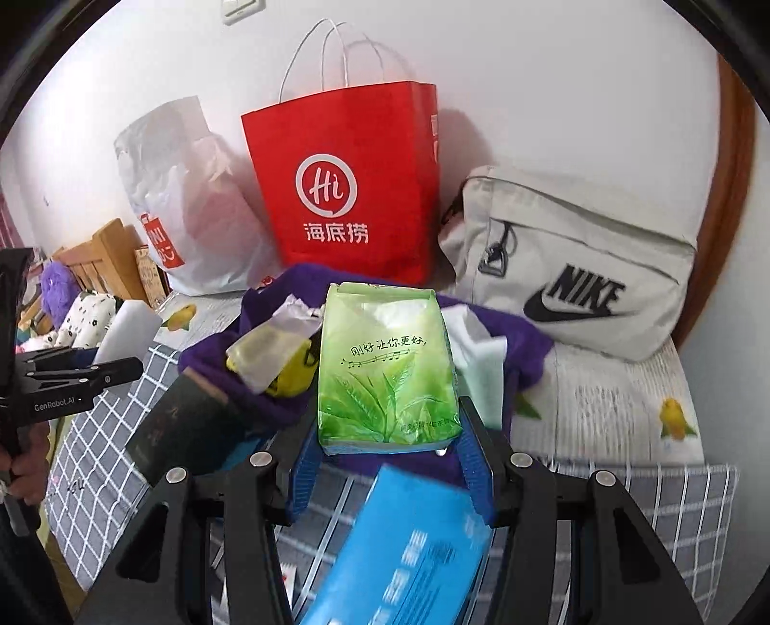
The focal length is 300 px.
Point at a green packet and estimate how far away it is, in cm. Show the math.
Pixel: (386, 369)
Endpoints: (319, 369), (453, 365)
Span in the image = sqrt((453 - 319)^2 + (369 - 365)^2) = 134 px
Real span: about 5.3 cm
Depth = focal length * real span / span in the image = 300 * 5.3 / 134 = 11.9 cm
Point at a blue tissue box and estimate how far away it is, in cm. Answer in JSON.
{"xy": [407, 560], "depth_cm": 13.8}
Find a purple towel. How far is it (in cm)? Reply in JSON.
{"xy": [308, 283], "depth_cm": 41.0}
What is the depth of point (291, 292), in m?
0.41
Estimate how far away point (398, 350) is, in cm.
11.8
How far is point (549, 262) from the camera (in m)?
0.28
